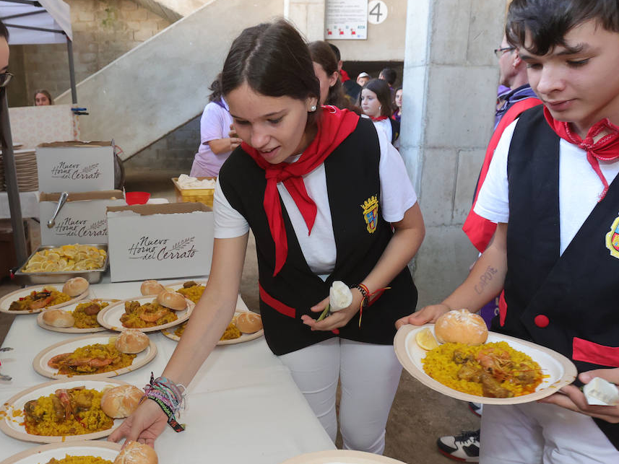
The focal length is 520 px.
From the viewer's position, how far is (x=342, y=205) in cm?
162

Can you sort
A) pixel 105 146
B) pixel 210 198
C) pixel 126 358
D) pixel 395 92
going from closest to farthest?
pixel 126 358, pixel 105 146, pixel 210 198, pixel 395 92

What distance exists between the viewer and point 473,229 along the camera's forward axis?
1.71 meters

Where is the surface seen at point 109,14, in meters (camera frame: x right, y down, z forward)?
(-4.50, -4.88, 11.58)

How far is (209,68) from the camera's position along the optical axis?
8.30 metres

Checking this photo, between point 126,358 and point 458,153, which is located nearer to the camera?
point 126,358

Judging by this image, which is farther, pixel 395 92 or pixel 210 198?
pixel 395 92

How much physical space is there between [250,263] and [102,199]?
3228mm

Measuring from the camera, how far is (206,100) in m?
8.20

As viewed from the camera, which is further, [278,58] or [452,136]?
[452,136]

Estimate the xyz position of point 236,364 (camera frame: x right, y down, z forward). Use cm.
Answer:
(-23, 42, 165)

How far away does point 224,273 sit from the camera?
1511mm

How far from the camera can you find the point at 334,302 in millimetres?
1479

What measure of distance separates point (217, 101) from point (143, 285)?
9.09 ft

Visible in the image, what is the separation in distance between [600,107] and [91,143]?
2.80 m

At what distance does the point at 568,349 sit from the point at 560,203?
0.34m

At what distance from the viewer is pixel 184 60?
8.18 meters

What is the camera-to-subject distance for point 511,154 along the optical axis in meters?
1.36

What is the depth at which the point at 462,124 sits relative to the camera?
408 centimetres

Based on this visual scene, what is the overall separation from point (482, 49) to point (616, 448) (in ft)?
11.3

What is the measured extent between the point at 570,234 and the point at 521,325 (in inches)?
11.7

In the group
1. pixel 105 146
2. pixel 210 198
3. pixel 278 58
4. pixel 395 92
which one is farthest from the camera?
pixel 395 92

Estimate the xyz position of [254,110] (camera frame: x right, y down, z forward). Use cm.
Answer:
(-14, -31, 134)
